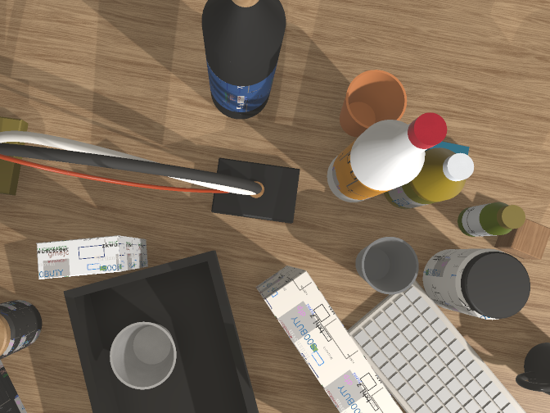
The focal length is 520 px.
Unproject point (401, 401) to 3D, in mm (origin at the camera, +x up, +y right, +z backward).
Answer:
(-271, 176, -737)

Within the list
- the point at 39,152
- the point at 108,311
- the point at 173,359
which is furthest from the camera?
the point at 108,311

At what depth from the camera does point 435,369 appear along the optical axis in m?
0.74

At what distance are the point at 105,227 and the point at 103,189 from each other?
55 mm

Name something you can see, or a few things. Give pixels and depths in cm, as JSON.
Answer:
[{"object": "cube", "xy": [525, 241], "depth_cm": 73.8}, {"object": "bottle", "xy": [490, 220], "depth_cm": 69.2}]

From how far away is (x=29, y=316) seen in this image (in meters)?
0.68

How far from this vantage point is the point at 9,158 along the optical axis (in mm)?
493

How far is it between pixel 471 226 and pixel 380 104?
0.700 feet

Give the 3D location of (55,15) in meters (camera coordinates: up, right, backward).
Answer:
(0.284, -0.328, -0.757)

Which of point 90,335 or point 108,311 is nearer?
point 90,335

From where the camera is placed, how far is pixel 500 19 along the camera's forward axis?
813mm

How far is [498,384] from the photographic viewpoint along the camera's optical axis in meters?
0.75

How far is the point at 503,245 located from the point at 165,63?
0.55 metres

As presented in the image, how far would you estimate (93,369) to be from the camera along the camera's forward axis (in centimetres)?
65.5

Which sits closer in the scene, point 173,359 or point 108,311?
point 173,359

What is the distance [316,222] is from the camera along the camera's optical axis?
763 mm

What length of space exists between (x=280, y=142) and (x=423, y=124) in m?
0.32

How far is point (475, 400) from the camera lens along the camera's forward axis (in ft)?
2.45
